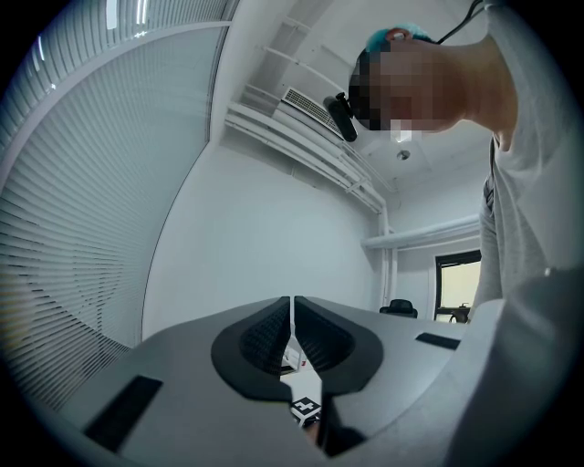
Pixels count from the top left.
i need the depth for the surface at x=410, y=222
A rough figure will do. 1.9 metres
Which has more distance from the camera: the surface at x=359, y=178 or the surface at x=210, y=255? The surface at x=359, y=178
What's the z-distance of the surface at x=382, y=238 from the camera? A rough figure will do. 1.9 metres
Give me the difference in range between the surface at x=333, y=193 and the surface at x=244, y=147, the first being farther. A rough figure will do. 0.6 metres
